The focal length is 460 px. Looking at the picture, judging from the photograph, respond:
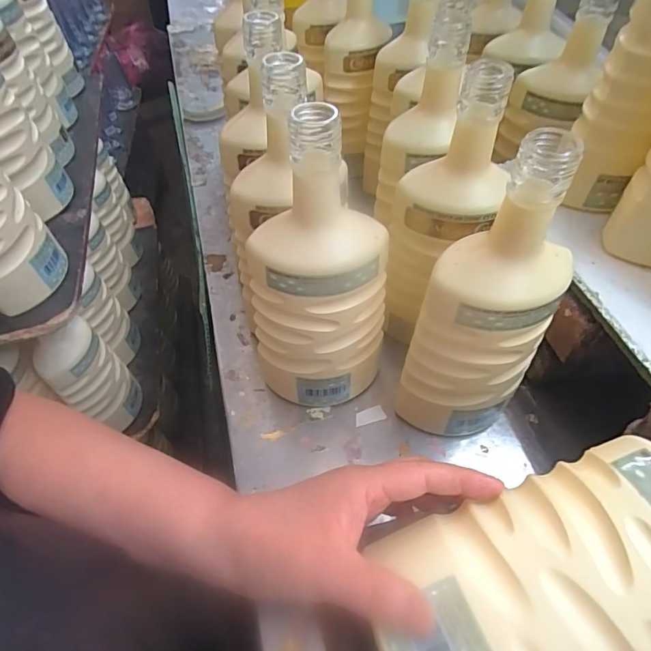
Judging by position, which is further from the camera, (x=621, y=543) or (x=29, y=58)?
(x=29, y=58)

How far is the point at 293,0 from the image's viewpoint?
666mm

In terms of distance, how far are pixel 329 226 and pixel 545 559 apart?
216 millimetres

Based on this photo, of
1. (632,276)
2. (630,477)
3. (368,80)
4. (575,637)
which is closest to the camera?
(575,637)

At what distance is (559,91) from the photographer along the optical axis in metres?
0.460

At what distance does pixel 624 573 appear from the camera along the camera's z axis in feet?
0.669

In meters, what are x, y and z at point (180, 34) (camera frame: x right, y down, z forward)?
(-0.286, -0.575, 0.906)

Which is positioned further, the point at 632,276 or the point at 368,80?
the point at 368,80

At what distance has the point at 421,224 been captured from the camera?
0.367m

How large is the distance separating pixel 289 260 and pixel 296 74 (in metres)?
0.125

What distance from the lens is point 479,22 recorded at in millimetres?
546

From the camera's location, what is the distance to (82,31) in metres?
0.986

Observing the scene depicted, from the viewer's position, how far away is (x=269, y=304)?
0.342 m

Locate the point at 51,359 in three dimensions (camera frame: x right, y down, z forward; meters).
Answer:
(-0.329, 0.041, 0.551)

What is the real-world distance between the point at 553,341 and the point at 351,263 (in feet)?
0.645

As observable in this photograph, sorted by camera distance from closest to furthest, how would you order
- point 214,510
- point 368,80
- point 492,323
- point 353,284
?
point 214,510, point 492,323, point 353,284, point 368,80

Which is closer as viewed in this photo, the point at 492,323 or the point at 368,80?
the point at 492,323

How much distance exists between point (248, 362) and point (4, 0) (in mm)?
549

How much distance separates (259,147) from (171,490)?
281 millimetres

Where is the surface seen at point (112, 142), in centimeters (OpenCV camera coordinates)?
(-54.7, -46.9, 117.8)

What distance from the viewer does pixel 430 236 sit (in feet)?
1.213

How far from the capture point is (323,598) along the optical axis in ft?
0.739

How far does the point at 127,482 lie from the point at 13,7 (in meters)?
0.625
